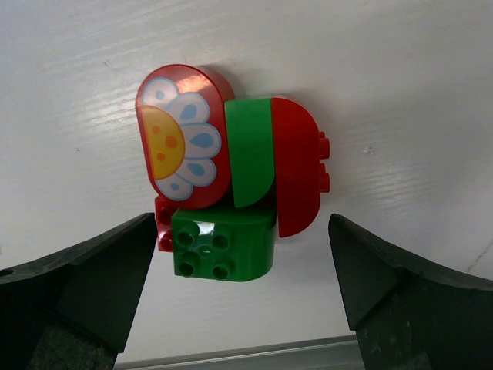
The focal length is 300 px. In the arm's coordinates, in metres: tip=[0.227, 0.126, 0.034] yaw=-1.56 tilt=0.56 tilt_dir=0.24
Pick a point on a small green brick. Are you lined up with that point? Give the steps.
Small green brick: pixel (221, 242)
Going straight down, the gripper lands at: (241, 221)
Error right in the picture ≈ -0.006 m
Error up in the picture ≈ -0.002 m
Picture right, in the arm's axes = (cos(yaw), sin(yaw)) = (cos(-1.56), sin(-1.56)) = (0.011, -1.000)
Picture up, in the arm's axes = (-sin(yaw), cos(yaw)) = (1.000, 0.011)
Move = error right · picture right + error up · picture up = -0.006 · (0.011, -1.000) + (-0.002) · (1.000, 0.011) = (-0.002, 0.006) m
New position = tip + move = (0.227, 0.126) + (-0.002, 0.006) = (0.225, 0.132) m
Distance to move = √((-0.002)² + 0.006²) = 0.006 m
Lined up (within 0.02 m)? 0.006 < 0.02, so yes
